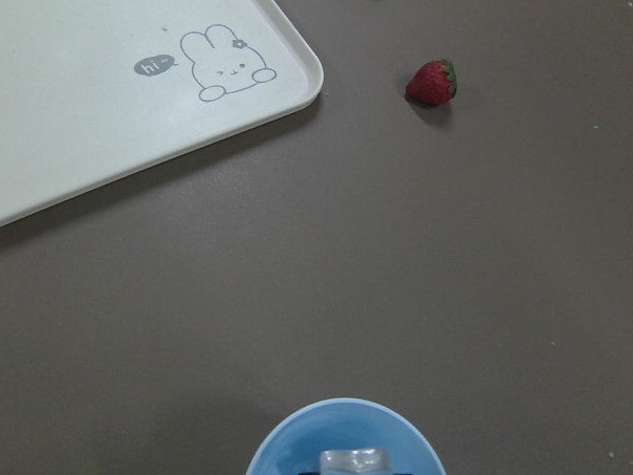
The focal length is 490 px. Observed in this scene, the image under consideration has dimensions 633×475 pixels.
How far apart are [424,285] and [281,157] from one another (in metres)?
0.125

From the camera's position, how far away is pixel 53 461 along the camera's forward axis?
0.228m

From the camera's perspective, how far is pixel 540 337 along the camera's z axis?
0.986 ft

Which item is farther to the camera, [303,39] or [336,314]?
[303,39]

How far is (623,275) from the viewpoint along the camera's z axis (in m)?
0.332

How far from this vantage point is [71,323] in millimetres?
256

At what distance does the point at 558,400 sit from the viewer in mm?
285

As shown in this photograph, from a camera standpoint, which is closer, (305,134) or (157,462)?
(157,462)

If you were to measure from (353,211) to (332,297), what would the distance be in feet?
0.202

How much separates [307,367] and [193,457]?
7.2cm

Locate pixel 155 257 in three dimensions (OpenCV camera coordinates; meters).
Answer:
(-0.092, 0.011, 0.280)

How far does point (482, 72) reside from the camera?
395 mm

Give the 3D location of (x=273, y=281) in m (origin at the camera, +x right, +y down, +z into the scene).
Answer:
(-0.025, 0.026, 0.286)

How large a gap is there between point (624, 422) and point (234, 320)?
23.8 cm

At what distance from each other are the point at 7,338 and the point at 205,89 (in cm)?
19.4

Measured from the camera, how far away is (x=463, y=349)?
28.8 cm

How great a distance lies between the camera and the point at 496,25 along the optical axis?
1.394ft

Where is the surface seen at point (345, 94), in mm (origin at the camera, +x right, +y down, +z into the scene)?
(21, -105, 359)

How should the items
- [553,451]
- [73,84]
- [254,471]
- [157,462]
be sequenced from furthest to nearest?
[73,84] > [553,451] > [157,462] > [254,471]

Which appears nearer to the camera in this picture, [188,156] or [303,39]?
[188,156]

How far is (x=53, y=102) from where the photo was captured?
311 millimetres

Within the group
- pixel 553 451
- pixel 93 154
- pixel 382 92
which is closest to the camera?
pixel 553 451

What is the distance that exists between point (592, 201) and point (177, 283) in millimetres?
298
